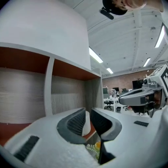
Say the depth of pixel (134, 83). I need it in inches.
About 111.0 inches.
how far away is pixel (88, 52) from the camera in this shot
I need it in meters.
About 0.461 meters.
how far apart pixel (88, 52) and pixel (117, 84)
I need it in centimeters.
About 482.0 centimeters.
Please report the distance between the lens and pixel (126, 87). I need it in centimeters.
About 359.6 centimeters.
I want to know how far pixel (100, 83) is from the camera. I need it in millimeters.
About 273 millimeters.
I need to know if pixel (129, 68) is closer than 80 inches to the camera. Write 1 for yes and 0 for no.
0
